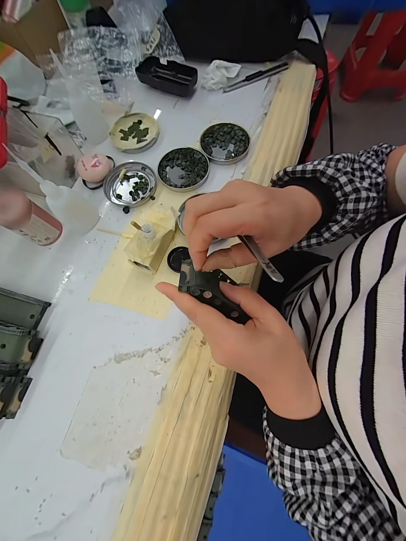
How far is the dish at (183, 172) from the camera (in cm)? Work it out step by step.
Edges: (157, 169), (209, 169)
Real size ≈ 8.0 cm
Size in the image = 209 - 157 = 52 px
Focal length ≈ 210 px
Distance = focal length · real size / size in the image = 210 · 8.0 / 52 = 32.3 cm
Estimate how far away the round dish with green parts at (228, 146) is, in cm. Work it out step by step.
Edges: (199, 143), (250, 143)
Real size ≈ 8.1 cm
Size in the image = 250 - 199 = 51 px
Distance = focal length · real size / size in the image = 210 · 8.1 / 51 = 33.4 cm
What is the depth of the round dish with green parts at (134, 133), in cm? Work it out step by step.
Edges: (109, 133), (159, 133)
Real size ≈ 8.4 cm
Size in the image = 159 - 109 = 50 px
Distance = focal length · real size / size in the image = 210 · 8.4 / 50 = 35.3 cm
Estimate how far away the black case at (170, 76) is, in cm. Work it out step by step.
Edges: (135, 68), (194, 87)
Real size ≈ 11.4 cm
Size in the image = √((194 - 135)² + (87 - 68)²) = 62 px
Distance = focal length · real size / size in the image = 210 · 11.4 / 62 = 38.6 cm
